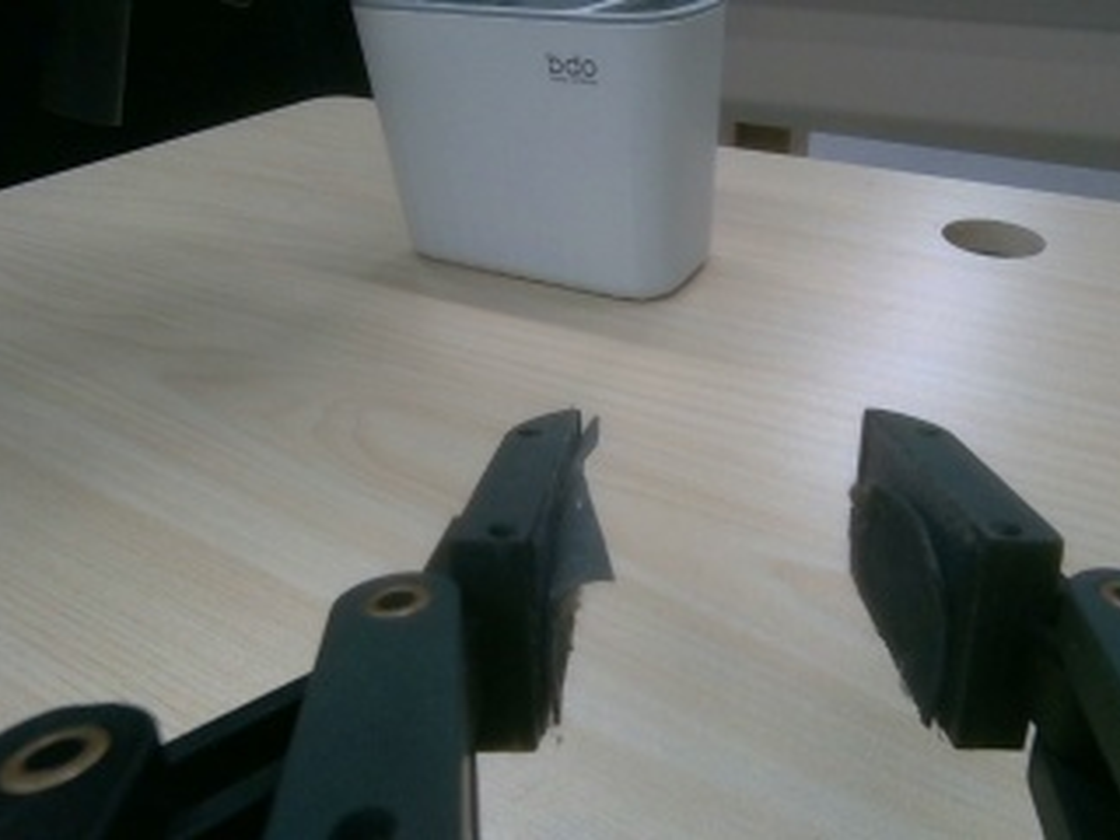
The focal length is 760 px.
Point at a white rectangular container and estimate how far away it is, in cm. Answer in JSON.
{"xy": [547, 99], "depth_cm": 28.6}
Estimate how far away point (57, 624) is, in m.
0.195
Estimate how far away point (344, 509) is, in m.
0.228
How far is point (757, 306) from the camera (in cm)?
32.6
